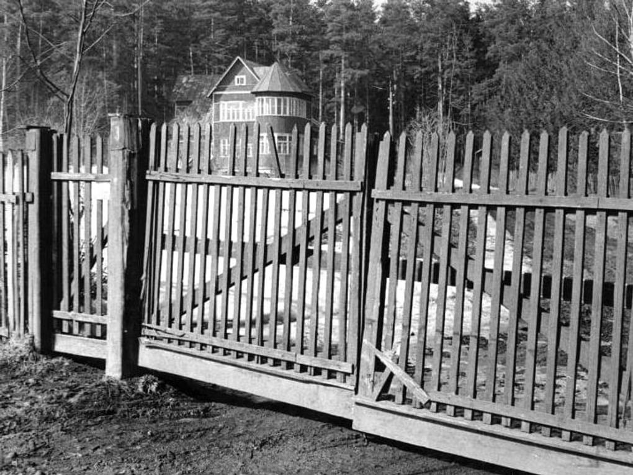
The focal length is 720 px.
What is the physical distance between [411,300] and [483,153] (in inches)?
41.2

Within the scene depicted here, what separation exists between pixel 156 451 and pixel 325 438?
3.75 feet

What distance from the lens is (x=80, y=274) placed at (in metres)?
6.72

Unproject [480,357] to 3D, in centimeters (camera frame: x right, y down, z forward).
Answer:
(164, 120, 726)

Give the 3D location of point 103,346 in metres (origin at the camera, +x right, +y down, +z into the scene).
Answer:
(-1.84, 0.94, 6.23)

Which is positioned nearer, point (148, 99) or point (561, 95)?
point (561, 95)

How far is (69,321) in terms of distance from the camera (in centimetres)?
653

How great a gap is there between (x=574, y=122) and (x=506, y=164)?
113 ft

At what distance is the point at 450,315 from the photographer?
30.8ft

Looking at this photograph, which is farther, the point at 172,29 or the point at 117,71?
the point at 172,29

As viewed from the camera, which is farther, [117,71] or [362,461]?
[117,71]

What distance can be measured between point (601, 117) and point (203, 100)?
150 ft

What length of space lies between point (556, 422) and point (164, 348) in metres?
3.17

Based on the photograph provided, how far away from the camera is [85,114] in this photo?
34.2 metres

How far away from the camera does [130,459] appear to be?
14.9 feet

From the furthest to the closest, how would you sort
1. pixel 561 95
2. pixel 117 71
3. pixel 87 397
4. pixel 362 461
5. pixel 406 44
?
pixel 406 44, pixel 117 71, pixel 561 95, pixel 87 397, pixel 362 461

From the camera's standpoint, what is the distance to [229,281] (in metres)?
5.43

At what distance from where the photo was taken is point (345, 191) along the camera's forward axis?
4.75 m

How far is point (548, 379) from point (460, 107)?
221 feet

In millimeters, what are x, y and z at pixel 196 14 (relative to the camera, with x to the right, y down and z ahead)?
(-13183, -24458, 79312)

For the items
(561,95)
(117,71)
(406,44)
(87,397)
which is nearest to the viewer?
(87,397)

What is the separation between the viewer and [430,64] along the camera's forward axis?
75125mm

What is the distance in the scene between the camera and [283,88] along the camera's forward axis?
59344 mm
